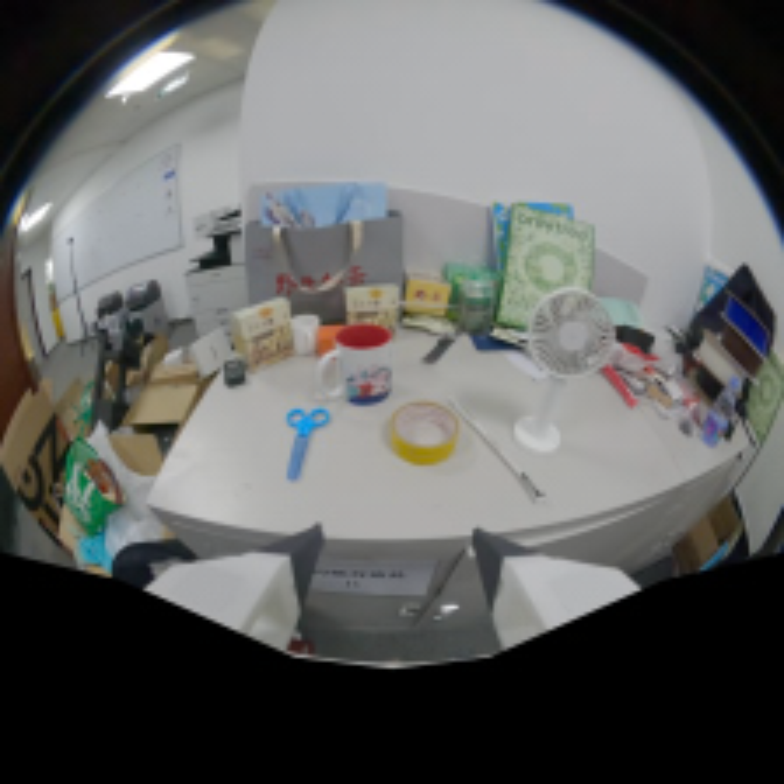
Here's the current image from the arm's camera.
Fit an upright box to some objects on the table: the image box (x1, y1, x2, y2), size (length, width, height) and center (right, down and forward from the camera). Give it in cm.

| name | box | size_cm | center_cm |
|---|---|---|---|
| yellow tape roll | [392, 402, 458, 466] | [9.2, 8.3, 3.2] | [4.3, 5.0, 38.3] |

